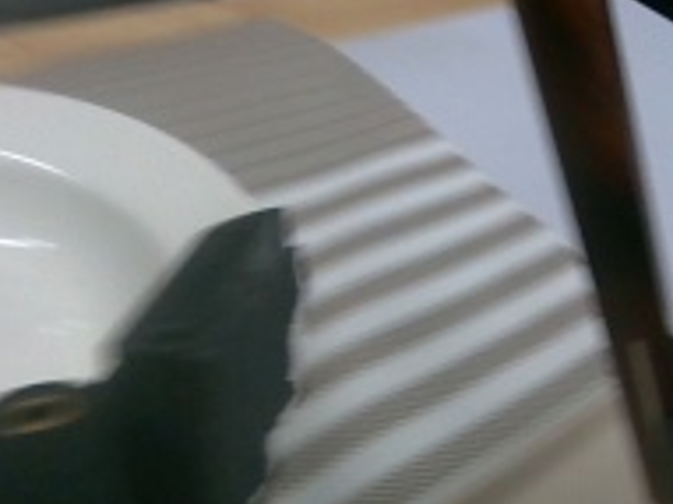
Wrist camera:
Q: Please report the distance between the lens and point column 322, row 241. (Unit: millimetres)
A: About 292mm.
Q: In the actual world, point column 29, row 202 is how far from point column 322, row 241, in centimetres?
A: My estimate is 9.9cm.
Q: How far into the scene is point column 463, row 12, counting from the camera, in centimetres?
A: I'd say 48.4cm.
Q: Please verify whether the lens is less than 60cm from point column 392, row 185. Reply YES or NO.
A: YES.
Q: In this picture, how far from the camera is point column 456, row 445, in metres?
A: It's roughly 0.232m from the lens.
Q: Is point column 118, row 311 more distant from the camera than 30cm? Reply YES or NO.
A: NO.
